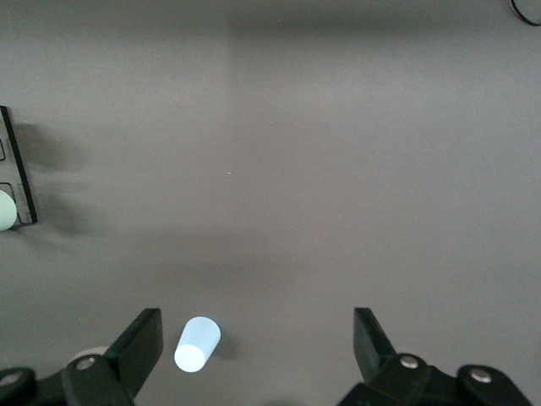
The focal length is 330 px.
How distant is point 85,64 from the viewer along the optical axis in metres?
0.57

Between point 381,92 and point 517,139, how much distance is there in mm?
247

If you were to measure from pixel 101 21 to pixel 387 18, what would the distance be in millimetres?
481

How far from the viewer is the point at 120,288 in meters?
0.66

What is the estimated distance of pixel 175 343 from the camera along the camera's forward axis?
2.217 ft

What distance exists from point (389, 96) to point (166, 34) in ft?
1.29

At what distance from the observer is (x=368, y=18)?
1.740 feet

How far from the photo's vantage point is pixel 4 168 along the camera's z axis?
0.62 meters

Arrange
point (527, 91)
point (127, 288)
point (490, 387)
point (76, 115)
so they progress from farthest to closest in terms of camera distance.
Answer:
point (127, 288), point (76, 115), point (527, 91), point (490, 387)

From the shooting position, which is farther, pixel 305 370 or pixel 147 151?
pixel 305 370

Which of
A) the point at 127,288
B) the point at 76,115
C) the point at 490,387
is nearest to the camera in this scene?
the point at 490,387

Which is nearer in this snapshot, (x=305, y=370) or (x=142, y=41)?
(x=142, y=41)

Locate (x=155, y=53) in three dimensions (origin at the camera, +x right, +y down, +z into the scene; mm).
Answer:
(-202, -260, 561)

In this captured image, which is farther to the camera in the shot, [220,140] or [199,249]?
[199,249]

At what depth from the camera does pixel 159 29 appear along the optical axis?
55.3cm

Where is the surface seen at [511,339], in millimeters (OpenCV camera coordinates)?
(466, 264, 631)

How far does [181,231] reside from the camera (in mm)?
625

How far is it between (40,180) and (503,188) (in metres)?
0.85

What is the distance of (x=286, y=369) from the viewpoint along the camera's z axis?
67.4cm

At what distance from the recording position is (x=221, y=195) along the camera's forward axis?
606 mm

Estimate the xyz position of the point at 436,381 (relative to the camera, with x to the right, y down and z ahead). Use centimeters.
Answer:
(5.1, 5.5, 10.1)

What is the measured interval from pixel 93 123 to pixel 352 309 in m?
0.60

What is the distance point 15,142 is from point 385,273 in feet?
2.42
